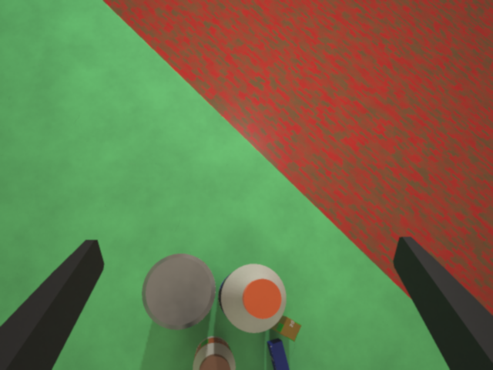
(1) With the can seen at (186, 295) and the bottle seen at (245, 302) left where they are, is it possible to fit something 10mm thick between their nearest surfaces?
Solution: No.
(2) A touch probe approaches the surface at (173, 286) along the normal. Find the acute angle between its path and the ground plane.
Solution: 90°.
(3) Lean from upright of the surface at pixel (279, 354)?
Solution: 90°.
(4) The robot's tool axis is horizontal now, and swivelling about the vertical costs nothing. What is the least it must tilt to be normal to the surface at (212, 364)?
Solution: 90°.
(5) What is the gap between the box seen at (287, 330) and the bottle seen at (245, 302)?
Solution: 17mm.
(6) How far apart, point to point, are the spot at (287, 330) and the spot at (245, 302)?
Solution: 122mm.
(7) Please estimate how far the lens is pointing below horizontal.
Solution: 71°.
